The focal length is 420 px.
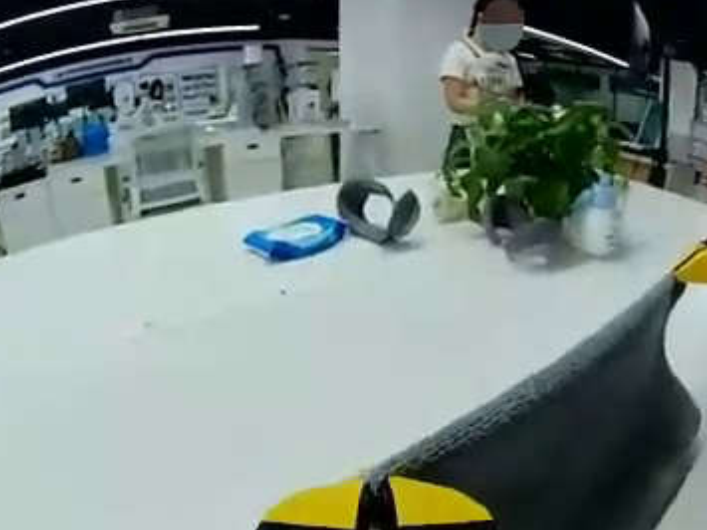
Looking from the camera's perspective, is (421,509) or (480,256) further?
(480,256)

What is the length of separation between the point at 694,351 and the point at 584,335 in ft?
0.559

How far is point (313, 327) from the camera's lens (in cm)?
52.2

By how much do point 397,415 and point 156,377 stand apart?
0.268 meters

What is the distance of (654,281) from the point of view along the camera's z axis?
24.24 inches

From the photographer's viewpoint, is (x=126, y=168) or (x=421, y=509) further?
(x=126, y=168)

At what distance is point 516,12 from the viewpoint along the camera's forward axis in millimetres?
1536

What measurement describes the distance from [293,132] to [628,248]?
2.656 m

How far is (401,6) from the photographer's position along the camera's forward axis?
9.753 feet

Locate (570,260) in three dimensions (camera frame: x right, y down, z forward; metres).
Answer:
(0.402, -0.013, 0.710)

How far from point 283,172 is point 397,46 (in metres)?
1.382

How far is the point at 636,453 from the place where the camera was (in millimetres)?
224

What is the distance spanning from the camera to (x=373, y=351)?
1.538 ft

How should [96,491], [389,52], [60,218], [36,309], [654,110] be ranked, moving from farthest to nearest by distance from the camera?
[389,52]
[60,218]
[654,110]
[36,309]
[96,491]

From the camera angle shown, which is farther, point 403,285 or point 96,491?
point 403,285

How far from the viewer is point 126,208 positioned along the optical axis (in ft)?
8.382

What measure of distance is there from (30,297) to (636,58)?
2.397 meters

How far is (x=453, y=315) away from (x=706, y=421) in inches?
13.70

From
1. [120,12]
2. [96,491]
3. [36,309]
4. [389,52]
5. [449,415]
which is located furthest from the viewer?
[120,12]

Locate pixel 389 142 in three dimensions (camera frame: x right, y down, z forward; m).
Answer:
(0.281, -1.005, 3.344)

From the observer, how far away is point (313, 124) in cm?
336.9

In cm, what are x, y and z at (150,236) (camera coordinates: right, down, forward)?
(-46.3, -6.9, 87.9)

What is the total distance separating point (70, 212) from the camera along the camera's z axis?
221.6 centimetres
